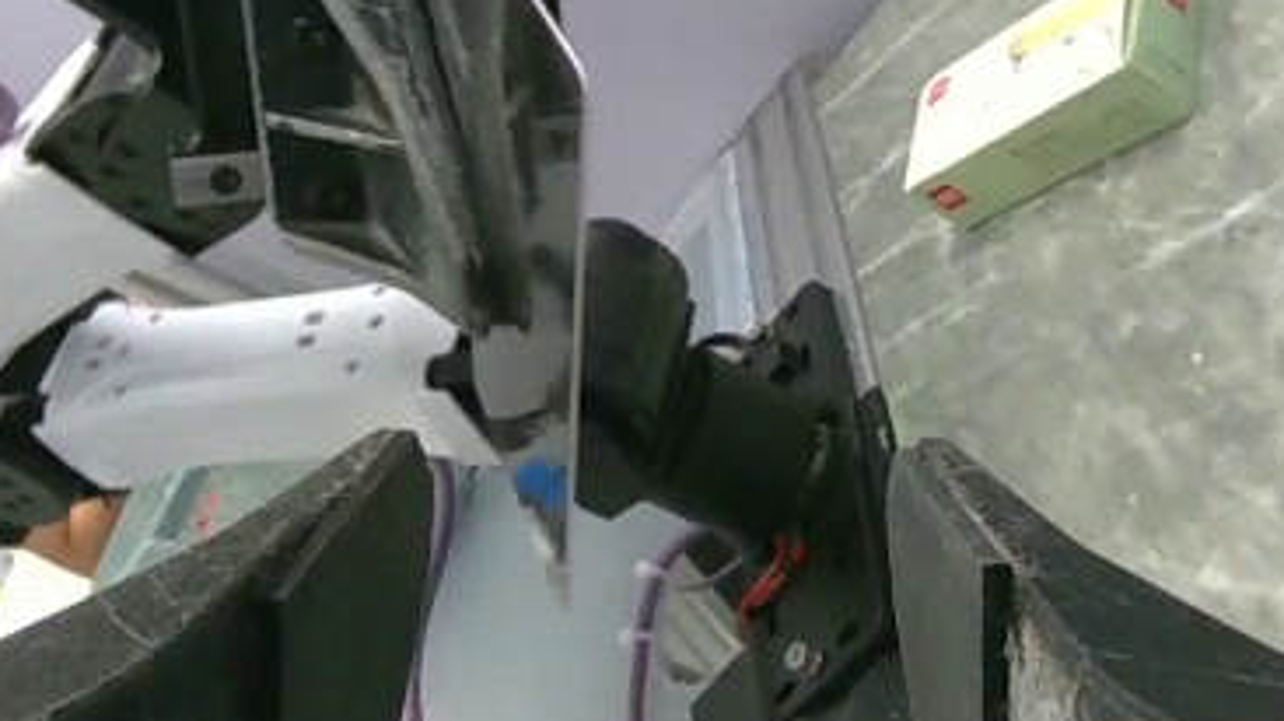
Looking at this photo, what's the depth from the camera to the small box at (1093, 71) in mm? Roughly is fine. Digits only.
447
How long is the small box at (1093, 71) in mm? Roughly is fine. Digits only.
118
